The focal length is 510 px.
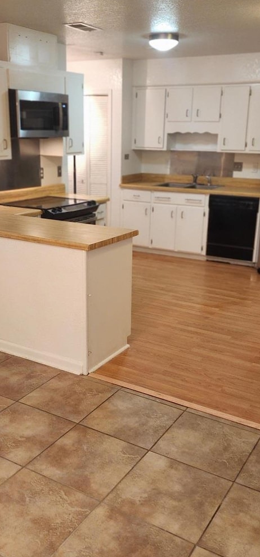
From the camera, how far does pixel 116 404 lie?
3020 mm

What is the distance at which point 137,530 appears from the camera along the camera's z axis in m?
2.08

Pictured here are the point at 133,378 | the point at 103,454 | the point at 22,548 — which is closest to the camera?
the point at 22,548

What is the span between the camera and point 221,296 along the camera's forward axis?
202 inches

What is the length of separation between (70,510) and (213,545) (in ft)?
1.99

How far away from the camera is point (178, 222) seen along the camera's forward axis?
21.6 ft

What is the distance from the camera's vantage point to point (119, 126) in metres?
6.84

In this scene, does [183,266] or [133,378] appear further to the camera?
[183,266]

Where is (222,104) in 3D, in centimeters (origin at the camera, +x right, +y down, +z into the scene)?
(115, -216, 634)

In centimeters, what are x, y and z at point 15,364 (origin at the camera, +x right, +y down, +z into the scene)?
(-80, 60, 352)

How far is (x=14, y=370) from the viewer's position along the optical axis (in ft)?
11.3

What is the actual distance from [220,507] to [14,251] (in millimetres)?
2105

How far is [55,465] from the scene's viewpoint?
8.07 feet

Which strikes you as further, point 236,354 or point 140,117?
point 140,117

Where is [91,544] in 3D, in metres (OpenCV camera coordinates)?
(-0.15, 1.04, 2.00)

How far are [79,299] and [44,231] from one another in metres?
0.58

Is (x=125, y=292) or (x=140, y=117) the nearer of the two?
(x=125, y=292)

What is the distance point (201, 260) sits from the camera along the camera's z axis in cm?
662

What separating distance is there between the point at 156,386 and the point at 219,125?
4.21 metres

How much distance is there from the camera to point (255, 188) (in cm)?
655

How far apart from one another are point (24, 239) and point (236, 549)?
222 centimetres

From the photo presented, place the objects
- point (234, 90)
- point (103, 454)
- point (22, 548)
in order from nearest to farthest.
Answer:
point (22, 548)
point (103, 454)
point (234, 90)

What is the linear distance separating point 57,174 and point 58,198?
556 millimetres
